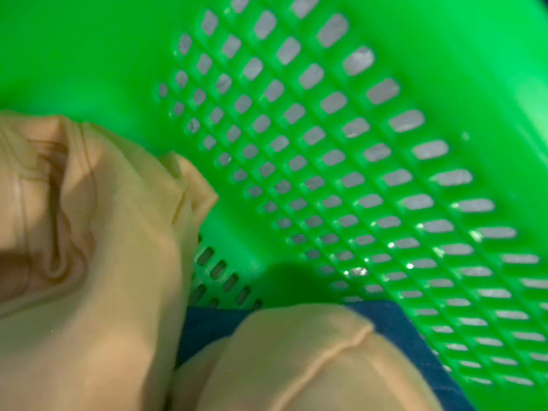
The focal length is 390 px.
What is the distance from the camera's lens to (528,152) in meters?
0.079

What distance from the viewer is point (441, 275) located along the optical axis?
10.7cm

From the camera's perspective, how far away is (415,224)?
10.2cm

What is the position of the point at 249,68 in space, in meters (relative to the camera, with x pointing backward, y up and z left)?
(-0.098, 0.031, 0.007)

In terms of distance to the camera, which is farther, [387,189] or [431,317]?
[431,317]

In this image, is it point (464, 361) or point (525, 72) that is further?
point (464, 361)

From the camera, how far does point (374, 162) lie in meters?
0.096

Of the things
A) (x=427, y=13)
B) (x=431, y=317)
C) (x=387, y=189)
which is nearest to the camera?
(x=427, y=13)

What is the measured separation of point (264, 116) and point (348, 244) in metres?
0.042

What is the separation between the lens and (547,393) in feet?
0.383

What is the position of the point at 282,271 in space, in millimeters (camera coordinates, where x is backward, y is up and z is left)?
(-138, -22, -2)

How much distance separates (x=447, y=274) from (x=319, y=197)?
0.036 metres

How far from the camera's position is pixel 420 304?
0.391 feet

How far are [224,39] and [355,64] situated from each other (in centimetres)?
3.2

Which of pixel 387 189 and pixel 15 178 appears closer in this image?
pixel 15 178

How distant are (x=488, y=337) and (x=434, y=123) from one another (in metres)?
0.061

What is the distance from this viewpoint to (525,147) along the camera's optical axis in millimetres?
79

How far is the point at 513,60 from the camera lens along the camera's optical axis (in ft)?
0.247

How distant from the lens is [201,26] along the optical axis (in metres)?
0.098

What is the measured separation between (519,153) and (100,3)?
0.327 ft

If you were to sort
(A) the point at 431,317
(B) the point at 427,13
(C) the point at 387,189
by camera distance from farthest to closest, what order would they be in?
(A) the point at 431,317
(C) the point at 387,189
(B) the point at 427,13

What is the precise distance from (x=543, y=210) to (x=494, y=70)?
2.7 centimetres

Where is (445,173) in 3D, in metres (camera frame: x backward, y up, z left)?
(-0.090, 0.006, -0.034)
